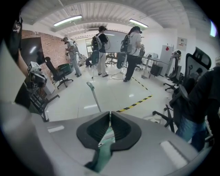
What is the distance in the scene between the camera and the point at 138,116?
2.457 ft

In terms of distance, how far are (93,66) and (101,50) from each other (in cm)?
217.5

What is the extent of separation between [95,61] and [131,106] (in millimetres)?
1619

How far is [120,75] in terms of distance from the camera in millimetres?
2003

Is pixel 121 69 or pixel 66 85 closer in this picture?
pixel 66 85

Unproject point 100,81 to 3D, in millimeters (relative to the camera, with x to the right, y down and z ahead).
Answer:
(-337, -200, 1707)

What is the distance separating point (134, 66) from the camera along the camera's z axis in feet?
4.412

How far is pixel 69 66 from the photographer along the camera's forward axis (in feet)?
7.731

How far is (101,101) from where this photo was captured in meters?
1.048

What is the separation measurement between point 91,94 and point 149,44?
4.059 metres

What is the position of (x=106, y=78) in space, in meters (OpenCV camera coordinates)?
(-0.163, -0.299, 1.827)

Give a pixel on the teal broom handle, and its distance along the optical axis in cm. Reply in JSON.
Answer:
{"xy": [91, 86], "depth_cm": 36.4}

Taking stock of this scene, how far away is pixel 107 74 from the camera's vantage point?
1.992 metres

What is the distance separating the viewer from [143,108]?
85.5cm

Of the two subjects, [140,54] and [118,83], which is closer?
[118,83]

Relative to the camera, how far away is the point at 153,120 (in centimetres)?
49.9

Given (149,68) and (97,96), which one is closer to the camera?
(97,96)

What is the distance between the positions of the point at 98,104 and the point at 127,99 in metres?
0.745
